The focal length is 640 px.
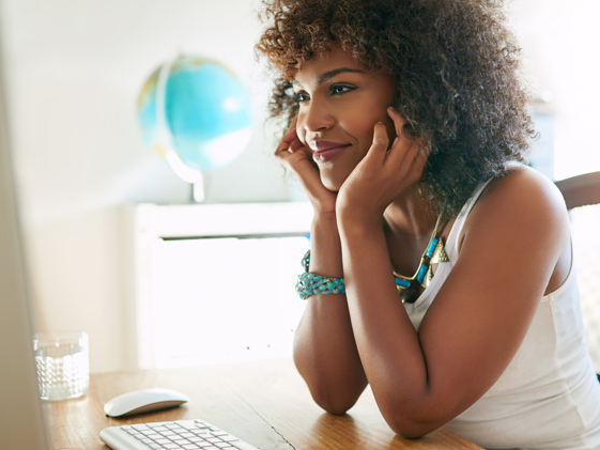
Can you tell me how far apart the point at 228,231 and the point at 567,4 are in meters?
2.25

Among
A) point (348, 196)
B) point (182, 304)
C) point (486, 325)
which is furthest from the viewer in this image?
point (182, 304)

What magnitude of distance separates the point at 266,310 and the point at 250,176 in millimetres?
677

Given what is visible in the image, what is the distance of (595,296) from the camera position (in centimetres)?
103

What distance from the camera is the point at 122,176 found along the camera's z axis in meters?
3.07

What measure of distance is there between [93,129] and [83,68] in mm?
280

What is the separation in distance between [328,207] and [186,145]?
1.52 metres

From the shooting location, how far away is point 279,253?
10.0ft

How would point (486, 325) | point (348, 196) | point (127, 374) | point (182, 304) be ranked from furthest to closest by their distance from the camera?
point (182, 304), point (127, 374), point (348, 196), point (486, 325)

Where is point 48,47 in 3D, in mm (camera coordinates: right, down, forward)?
(-1131, -800, 2937)

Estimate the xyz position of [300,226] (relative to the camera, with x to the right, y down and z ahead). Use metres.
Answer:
(0.00, 0.01, 3.05)

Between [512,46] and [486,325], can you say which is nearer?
[486,325]

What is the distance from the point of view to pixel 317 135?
40.9 inches

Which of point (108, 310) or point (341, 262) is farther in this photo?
point (108, 310)

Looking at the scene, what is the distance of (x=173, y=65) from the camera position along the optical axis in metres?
2.55

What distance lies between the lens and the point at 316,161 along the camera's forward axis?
110cm

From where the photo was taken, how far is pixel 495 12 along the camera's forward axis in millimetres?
1058

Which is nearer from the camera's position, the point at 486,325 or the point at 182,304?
the point at 486,325

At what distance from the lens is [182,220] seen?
288cm

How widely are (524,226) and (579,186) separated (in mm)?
273

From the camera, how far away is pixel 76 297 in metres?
3.00

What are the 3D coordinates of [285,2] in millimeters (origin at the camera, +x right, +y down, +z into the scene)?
(-25, -381, 1096)

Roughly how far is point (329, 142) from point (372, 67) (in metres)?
0.14
